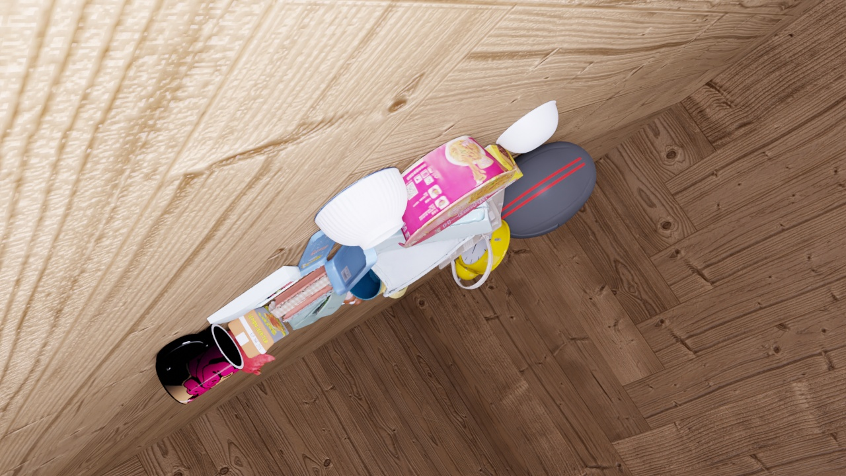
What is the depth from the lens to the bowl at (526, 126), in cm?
94.8
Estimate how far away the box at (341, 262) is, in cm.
87.9
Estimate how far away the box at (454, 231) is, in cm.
94.1
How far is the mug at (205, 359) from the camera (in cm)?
91.2
